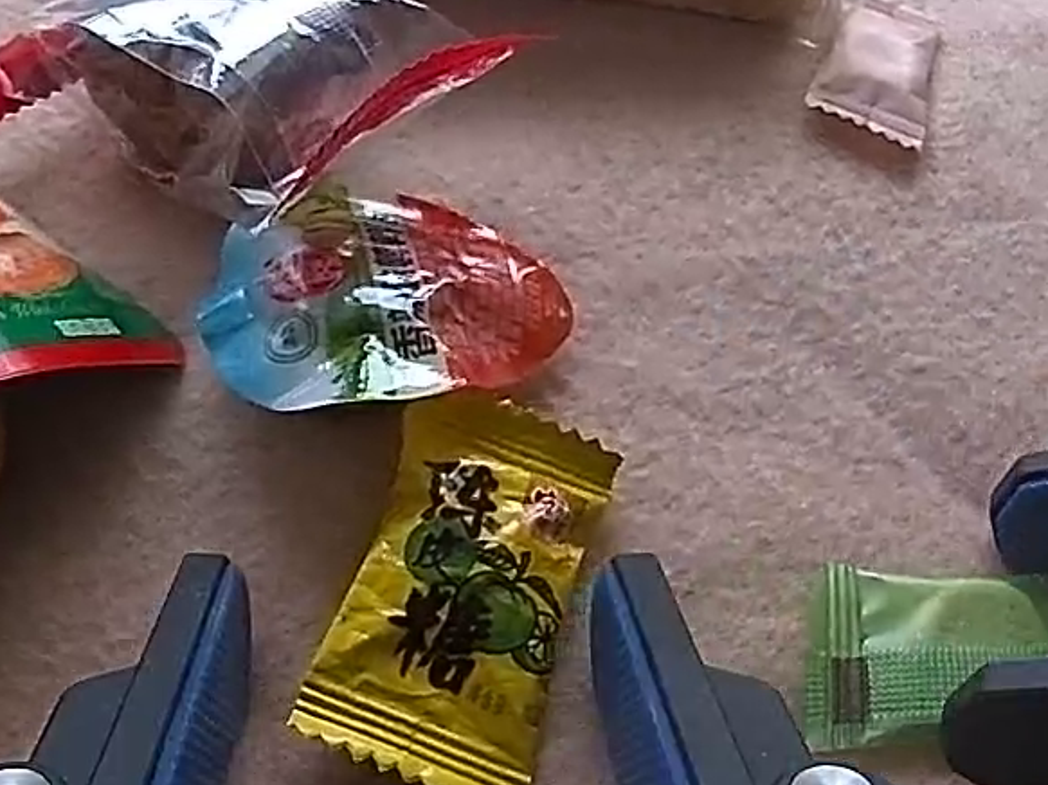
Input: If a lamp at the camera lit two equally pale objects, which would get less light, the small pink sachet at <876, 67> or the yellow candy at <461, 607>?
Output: the small pink sachet
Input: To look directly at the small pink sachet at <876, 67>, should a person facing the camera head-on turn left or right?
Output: left
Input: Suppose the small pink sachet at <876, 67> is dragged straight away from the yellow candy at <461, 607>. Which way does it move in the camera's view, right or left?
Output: right
